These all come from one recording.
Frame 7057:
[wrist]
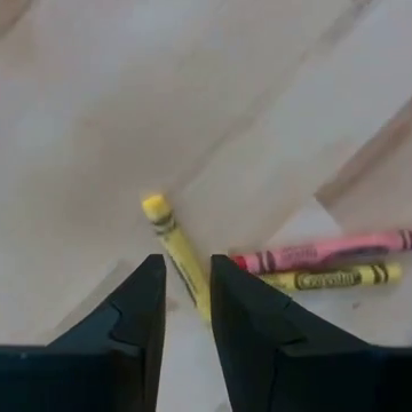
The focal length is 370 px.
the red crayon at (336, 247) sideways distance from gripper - 6.3 cm to the right
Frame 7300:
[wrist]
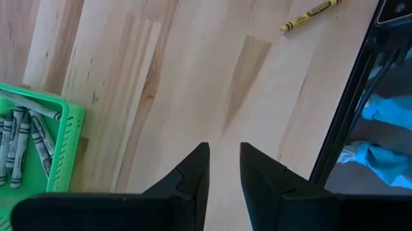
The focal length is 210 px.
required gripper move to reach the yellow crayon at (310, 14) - 10.4 cm to the right, 8.4 cm up, 15.9 cm forward
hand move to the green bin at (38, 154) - 20.3 cm to the left, 6.5 cm down, 10.9 cm forward
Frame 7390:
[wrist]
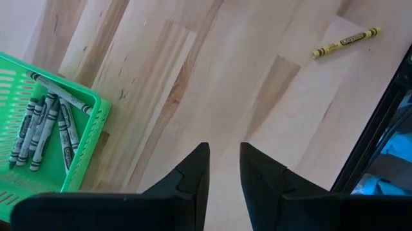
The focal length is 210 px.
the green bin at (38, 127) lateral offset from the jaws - 20.9 cm to the left
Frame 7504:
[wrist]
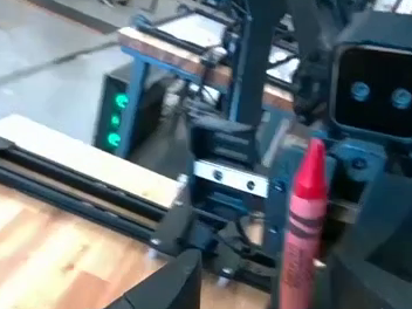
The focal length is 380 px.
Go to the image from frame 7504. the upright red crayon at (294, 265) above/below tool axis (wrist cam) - 0.3 cm up
